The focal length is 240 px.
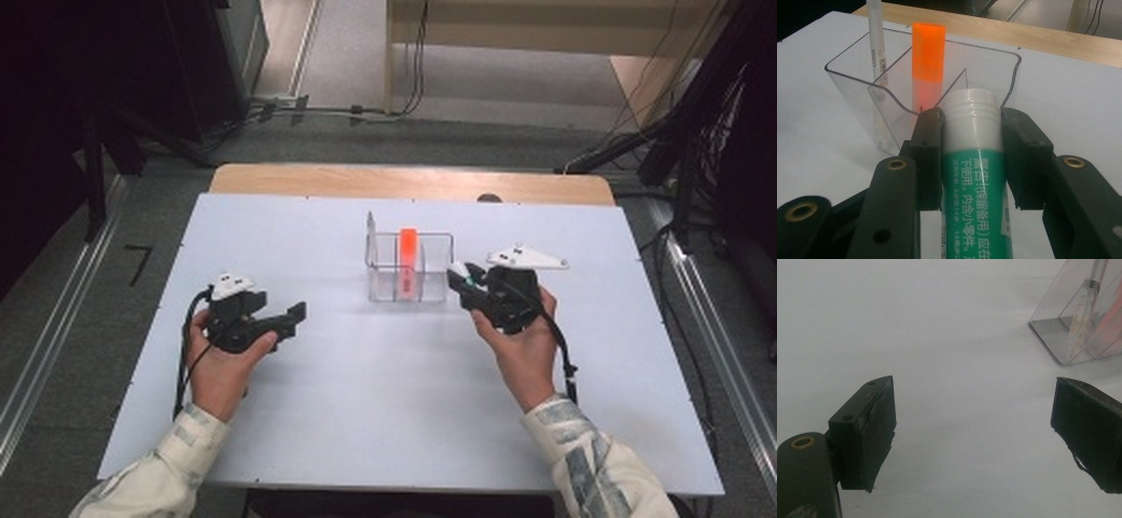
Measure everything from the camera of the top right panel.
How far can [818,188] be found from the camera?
8.85 inches

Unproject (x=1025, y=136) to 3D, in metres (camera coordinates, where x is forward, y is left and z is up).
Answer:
(0.077, -0.025, -0.002)

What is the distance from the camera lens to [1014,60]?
0.500ft

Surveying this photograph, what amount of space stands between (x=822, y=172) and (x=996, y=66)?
0.196 meters

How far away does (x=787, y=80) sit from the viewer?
1.146 feet

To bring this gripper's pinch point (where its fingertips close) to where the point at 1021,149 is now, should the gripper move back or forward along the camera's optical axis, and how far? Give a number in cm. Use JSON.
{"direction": "back", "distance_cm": 3.7}

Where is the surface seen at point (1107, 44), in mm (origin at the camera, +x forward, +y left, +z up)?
(343, -236, 127)

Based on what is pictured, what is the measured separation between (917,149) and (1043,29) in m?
0.398

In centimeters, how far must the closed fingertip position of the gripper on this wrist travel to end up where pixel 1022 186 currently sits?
4.0

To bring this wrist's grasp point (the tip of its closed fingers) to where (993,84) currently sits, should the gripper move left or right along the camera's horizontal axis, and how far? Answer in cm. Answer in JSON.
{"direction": "right", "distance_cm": 2.2}

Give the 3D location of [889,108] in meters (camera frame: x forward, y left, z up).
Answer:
(0.162, 0.041, 0.014)

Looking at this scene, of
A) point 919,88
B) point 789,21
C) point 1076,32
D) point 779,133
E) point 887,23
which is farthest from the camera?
point 1076,32

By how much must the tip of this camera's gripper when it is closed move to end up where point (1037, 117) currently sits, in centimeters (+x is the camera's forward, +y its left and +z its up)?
(13.4, -8.2, 2.0)

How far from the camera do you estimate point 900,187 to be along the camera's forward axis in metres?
0.062

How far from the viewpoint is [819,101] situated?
30.7cm

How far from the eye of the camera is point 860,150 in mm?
248

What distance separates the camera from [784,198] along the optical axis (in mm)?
222

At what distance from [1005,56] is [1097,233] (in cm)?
12.9

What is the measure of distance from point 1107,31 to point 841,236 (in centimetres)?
192.7

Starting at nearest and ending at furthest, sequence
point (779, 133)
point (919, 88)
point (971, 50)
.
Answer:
point (971, 50) → point (919, 88) → point (779, 133)

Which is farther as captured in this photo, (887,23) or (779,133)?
(887,23)

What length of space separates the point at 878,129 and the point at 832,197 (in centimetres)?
8.0

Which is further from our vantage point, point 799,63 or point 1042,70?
point 799,63

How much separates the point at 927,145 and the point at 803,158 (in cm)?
23.1

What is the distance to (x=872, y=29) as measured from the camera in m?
0.188

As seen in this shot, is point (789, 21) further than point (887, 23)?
Yes

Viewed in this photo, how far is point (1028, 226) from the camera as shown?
180mm
